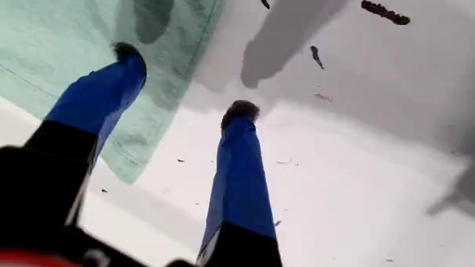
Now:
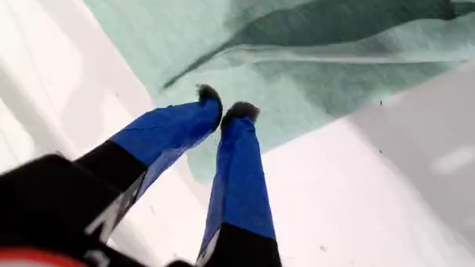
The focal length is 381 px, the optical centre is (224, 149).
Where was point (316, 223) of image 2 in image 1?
[178, 165]
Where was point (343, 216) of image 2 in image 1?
[192, 142]
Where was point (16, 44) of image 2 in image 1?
out of view
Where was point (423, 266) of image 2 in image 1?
[293, 159]
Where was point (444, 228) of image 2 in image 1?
[279, 99]
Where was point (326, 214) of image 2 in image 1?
[178, 149]
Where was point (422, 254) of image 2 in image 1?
[283, 144]
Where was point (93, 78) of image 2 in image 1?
out of view
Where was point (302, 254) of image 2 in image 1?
[192, 208]
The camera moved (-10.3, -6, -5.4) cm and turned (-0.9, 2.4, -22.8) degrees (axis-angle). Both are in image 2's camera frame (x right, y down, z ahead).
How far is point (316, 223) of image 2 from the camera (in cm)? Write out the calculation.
Same point in image 1: (178, 165)
Lens distortion: small
With the camera's turn undone = (178, 165) rotated by (0.9, -2.4, 22.8) degrees = (161, 137)
Disparity in x = 161 − 316 = -155 px
Pixels from centre = 161 − 224 = -63 px
Depth = (focal length × move right − pixels from centre × move ahead) ÷ disparity = (381 × (-10.3) − (-63) × (-5.4)) ÷ (-155) = (-3924.3 − 340.2) ÷ (-155) = -4264.5 ÷ (-155) = 27.5 cm
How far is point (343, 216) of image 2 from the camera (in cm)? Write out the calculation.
Same point in image 1: (192, 142)
Lens distortion: small
With the camera's turn undone = (192, 142) rotated by (0.9, -2.4, 22.8) degrees = (183, 121)
Disparity in x = 183 − 343 = -160 px
Pixels from centre = 183 − 224 = -41 px
Depth = (focal length × move right − pixels from centre × move ahead) ÷ disparity = (381 × (-10.3) − (-41) × (-5.4)) ÷ (-160) = (-3924.3 − 221.4) ÷ (-160) = -4145.7 ÷ (-160) = 25.9 cm
